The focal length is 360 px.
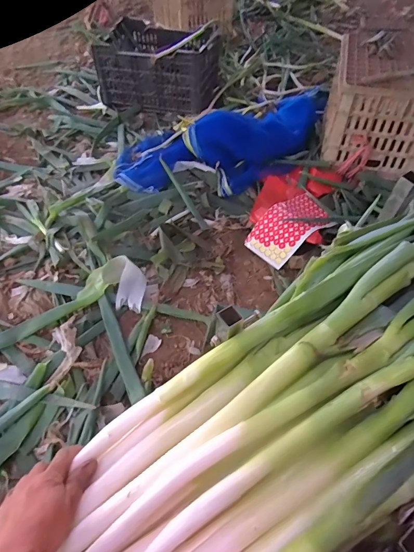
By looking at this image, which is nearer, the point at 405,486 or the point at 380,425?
the point at 405,486

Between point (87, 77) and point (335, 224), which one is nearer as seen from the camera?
point (335, 224)

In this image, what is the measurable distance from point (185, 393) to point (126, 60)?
1448mm

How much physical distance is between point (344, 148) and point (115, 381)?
106.2 cm

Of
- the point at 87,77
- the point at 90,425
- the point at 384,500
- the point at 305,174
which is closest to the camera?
the point at 384,500

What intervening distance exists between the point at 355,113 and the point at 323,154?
0.168m

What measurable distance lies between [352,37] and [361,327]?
1.350m

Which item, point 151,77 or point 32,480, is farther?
point 151,77

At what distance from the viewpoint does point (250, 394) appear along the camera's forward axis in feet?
1.378

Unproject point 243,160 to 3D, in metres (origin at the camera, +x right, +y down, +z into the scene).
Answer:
(0.131, -0.414, 1.278)

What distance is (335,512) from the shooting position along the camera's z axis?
1.089 feet

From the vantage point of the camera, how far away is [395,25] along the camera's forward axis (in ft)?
6.751

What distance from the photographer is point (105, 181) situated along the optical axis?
1.212m

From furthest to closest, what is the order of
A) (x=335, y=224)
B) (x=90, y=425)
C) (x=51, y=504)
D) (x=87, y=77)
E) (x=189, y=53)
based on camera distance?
(x=87, y=77), (x=189, y=53), (x=335, y=224), (x=90, y=425), (x=51, y=504)

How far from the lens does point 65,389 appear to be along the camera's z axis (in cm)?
78.3

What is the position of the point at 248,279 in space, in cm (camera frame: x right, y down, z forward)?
(11.9, 1.1, 102.4)

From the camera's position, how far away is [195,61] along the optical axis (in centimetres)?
138.3

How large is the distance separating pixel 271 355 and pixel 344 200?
87.9 centimetres

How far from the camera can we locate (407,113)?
1122 mm

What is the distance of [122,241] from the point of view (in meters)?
1.042

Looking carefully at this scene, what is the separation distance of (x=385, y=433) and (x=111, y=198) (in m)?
0.992

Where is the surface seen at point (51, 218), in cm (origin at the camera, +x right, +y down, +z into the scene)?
(-47.7, -17.8, 109.8)

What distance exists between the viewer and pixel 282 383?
1.363 ft
